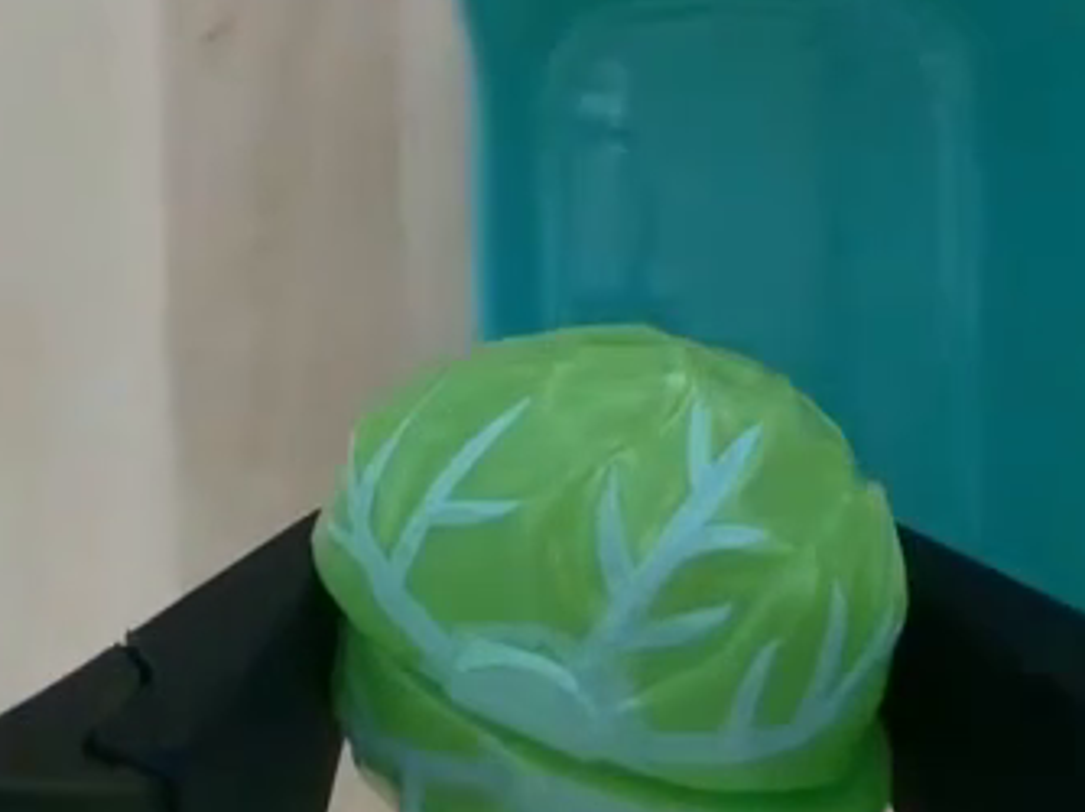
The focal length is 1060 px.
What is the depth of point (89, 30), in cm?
20.9
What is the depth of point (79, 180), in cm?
21.0
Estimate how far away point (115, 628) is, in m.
0.212
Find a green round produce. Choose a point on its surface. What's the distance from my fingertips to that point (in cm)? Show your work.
Where the fingertips would meet: pixel (609, 569), depth ≈ 11.0 cm
Green round produce: pixel (609, 550), depth ≈ 7.8 cm
Ahead = object depth - fingertip depth = 7.8 - 11.0 = -3.2 cm
Right of the fingertips ≈ -0.3 cm
Down from the fingertips ≈ -0.7 cm
Distance = √(ahead² + right² + down²) = √((-3.2)² + (-0.3)² + (-0.7)²) = 3.3 cm
